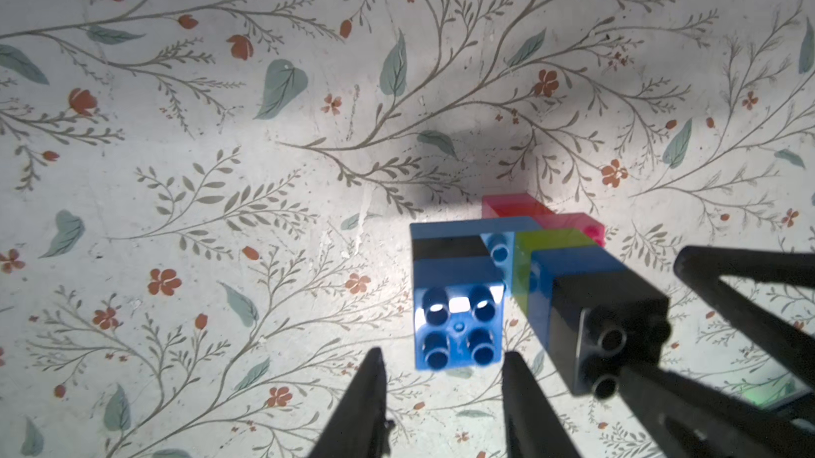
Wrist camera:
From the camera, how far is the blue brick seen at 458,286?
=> 4.4 inches
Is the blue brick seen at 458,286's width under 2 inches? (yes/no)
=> yes
